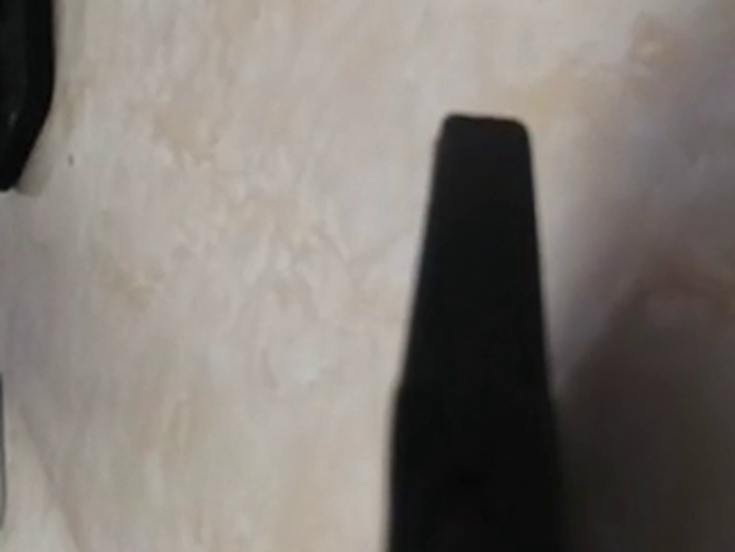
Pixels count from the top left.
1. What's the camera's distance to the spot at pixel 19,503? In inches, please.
17.4
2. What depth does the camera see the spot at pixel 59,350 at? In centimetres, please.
40.9
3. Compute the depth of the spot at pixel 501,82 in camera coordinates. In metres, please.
0.194
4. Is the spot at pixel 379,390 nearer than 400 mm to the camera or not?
yes
